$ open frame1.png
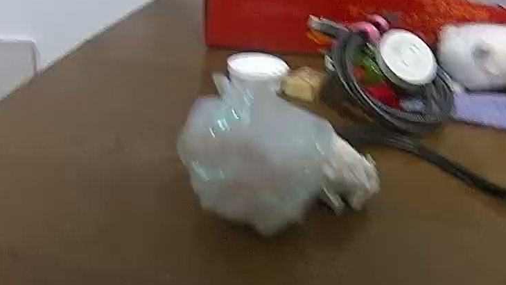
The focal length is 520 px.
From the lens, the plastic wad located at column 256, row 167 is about 7.6 in away.
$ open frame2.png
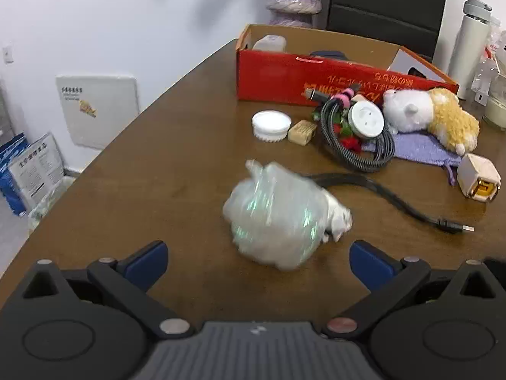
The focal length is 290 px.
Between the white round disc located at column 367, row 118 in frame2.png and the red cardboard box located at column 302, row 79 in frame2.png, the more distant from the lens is the red cardboard box.
